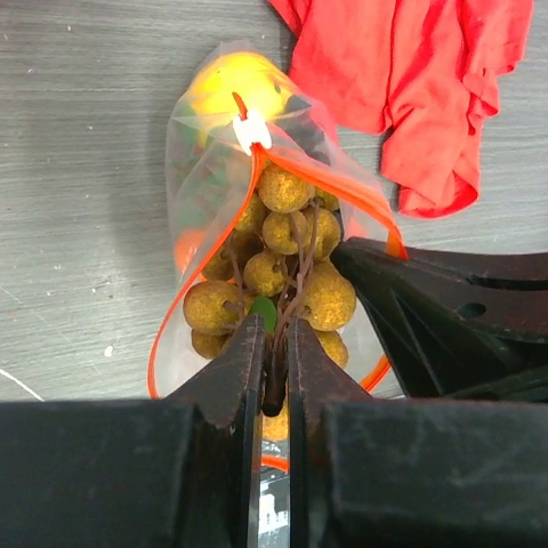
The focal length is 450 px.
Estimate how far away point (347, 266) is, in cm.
20.3
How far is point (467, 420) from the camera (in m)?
0.034
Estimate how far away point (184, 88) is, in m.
0.366
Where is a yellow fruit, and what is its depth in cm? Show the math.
Pixel: (208, 316)
Endpoints: (211, 281), (211, 335)
Size in the image = 335 - 281 = 54 px
True size ≈ 2.4 cm
Depth = focal length × true size / size in the image = 450 × 2.4 / 54 = 20.0 cm
